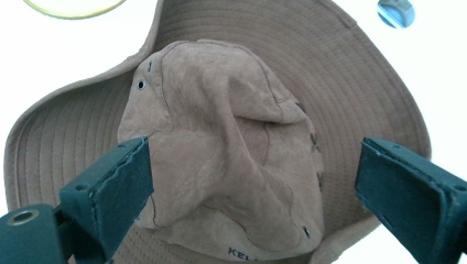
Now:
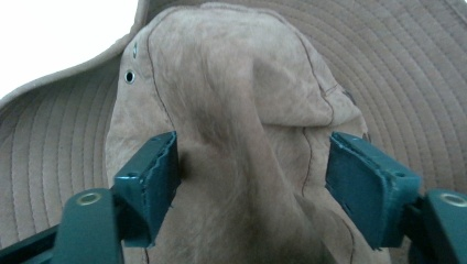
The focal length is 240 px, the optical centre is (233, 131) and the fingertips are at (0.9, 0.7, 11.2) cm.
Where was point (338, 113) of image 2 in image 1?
[287, 115]
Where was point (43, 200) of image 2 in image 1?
[62, 178]
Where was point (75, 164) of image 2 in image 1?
[88, 151]
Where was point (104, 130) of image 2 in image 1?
[112, 125]
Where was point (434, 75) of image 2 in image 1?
[359, 93]
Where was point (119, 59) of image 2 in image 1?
[133, 72]
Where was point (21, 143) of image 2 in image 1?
[48, 132]
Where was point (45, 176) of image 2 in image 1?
[65, 160]
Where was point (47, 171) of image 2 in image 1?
[67, 155]
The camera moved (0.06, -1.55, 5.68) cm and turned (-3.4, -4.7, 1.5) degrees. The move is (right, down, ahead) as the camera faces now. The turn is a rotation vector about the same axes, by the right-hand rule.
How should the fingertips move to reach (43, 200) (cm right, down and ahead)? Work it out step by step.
In image 1: (62, 178)
Lens distortion: small
With the camera's turn undone = (62, 178) rotated by (3.4, 4.7, -1.5) degrees = (93, 165)
Shift in x = 93 − 43 = 50 px
Pixels from centre = 93 − 233 = -140 px
Depth = (focal length × move right − pixels from centre × move ahead) ÷ shift = (240 × 0.06 − (-140) × 5.68) ÷ 50 = (14.4 − (-795.2)) ÷ 50 = 809.6 ÷ 50 = 16.2 cm
Right of the camera = (x − centre x) × depth ÷ focal length = (43 − 233) × 16.2 ÷ 240 = -12.8 cm
Down from the camera = (y − centre y) × depth ÷ focal length = (200 − 131) × 16.2 ÷ 240 = 4.7 cm
Offset = (right, down, depth) − fingertips = (-12.8, 4.7, 16.2) − (0.9, 0.7, 11.2) = (-13.7, 4.0, 5.0) cm
Is that point where the fingertips would close? no
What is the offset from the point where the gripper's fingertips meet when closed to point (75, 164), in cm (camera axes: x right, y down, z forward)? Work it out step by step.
In image 1: (88, 151)
Lens distortion: small
With the camera's turn undone = (88, 151) rotated by (3.4, 4.7, -1.5) degrees = (114, 139)
Shift in x = 114 − 75 = 39 px
Pixels from centre = 114 − 233 = -119 px
Depth = (focal length × move right − pixels from centre × move ahead) ÷ shift = (240 × 0.06 − (-119) × 5.68) ÷ 39 = (14.4 − (-675.92)) ÷ 39 = 690.32 ÷ 39 = 17.7 cm
Right of the camera = (x − centre x) × depth ÷ focal length = (75 − 233) × 17.7 ÷ 240 = -11.7 cm
Down from the camera = (y − centre y) × depth ÷ focal length = (164 − 131) × 17.7 ÷ 240 = 2.4 cm
Offset = (right, down, depth) − fingertips = (-11.7, 2.4, 17.7) − (0.9, 0.7, 11.2) = (-12.6, 1.7, 6.5) cm
Is that point where the fingertips would close? no
